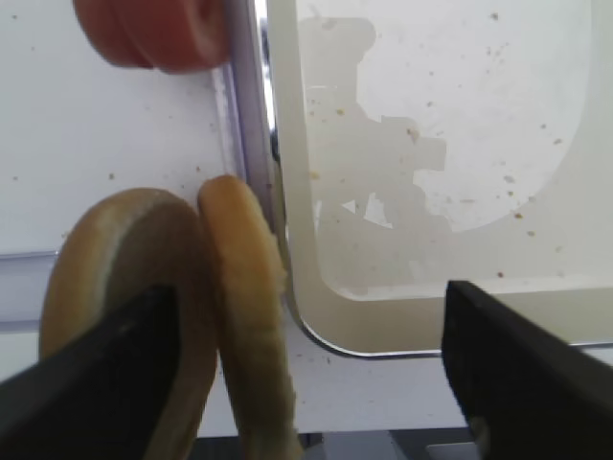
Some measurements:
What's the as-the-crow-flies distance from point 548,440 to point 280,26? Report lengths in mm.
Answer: Best guess: 138 mm.
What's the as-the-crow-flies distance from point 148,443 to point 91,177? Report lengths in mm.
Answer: Best guess: 112 mm.
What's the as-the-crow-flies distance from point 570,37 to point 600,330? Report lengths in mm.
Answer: Best guess: 105 mm.
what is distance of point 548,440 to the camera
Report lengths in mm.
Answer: Estimated at 73 mm.
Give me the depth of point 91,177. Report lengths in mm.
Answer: Close to 182 mm.
